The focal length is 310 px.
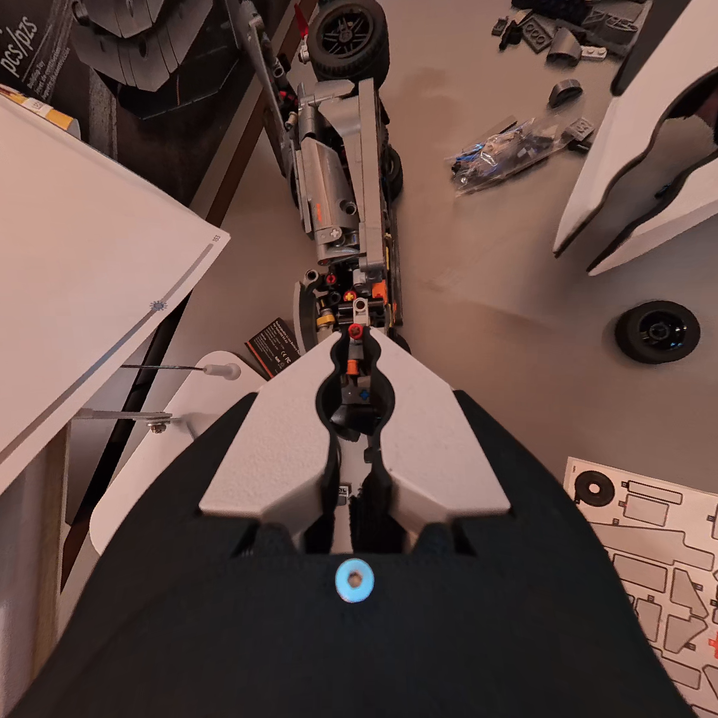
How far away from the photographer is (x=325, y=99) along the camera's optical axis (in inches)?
6.62

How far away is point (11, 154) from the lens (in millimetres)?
136

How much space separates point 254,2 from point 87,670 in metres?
0.468

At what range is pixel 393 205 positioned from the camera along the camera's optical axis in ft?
0.928

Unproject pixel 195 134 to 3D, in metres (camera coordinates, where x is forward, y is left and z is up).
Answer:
(0.305, 0.157, 0.217)

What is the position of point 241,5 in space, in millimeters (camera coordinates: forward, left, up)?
(194, 71, 216)

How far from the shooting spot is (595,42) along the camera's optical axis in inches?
10.23

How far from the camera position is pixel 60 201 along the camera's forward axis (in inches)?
5.45

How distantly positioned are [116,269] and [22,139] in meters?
0.076

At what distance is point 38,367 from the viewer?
10.1 cm

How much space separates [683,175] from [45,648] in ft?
1.043

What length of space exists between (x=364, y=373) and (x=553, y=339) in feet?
0.549

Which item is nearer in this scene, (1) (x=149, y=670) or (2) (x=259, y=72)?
(1) (x=149, y=670)

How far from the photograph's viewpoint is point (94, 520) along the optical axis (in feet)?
0.972

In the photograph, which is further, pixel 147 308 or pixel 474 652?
pixel 147 308

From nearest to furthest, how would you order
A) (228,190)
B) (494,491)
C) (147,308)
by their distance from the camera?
(494,491) → (147,308) → (228,190)

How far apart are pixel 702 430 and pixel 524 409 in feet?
0.364

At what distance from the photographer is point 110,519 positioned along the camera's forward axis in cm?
29.3

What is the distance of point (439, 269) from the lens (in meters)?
0.266

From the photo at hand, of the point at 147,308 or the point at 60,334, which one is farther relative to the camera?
the point at 147,308

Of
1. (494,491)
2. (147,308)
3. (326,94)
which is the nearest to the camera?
(494,491)

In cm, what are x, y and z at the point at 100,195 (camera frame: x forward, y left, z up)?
(14.9, 12.2, 7.7)

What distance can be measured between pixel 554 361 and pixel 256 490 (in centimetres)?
24.4
